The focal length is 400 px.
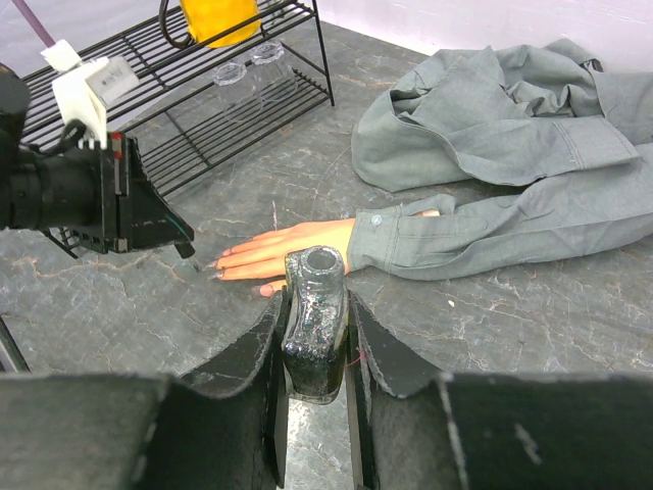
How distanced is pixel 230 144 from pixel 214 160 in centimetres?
3.4

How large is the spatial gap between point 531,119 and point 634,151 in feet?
0.416

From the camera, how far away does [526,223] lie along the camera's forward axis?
1.307 ft

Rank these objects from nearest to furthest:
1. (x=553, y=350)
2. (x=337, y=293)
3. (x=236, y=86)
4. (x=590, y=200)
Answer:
(x=337, y=293) → (x=553, y=350) → (x=590, y=200) → (x=236, y=86)

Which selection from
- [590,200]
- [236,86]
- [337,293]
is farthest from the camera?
[236,86]

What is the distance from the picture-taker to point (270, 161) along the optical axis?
1.847 ft

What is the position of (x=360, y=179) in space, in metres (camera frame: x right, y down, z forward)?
(0.047, -0.086, 0.518)

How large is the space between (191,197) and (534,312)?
0.440 meters

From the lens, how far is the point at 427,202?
41.5 cm

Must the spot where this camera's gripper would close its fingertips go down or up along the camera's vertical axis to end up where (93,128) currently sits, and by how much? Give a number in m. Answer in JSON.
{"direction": "up", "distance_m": 0.112}

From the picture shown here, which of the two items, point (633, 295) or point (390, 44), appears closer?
point (633, 295)

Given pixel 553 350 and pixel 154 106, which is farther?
pixel 154 106

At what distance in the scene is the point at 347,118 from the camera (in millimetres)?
590

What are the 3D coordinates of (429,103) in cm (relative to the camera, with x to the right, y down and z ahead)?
(12.5, -17.0, 47.6)

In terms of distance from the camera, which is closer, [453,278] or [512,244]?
[512,244]

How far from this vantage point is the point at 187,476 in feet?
0.096

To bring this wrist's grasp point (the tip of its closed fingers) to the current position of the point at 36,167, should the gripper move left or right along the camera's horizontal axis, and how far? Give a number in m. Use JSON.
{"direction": "left", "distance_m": 0.204}

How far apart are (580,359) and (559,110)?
309mm

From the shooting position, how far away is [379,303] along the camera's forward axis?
1.368 feet

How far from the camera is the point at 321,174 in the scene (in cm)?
53.4

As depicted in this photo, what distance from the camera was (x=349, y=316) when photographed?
0.117m

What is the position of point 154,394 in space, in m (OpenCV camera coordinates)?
(-0.014, 0.012, 0.033)

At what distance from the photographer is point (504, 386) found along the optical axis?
3.4cm

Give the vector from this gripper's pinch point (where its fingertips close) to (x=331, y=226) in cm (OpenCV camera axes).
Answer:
(0.9, -4.2, 29.3)

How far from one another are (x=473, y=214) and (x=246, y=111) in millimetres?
391

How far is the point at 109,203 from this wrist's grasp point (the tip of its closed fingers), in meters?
0.241

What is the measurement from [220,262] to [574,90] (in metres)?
0.465
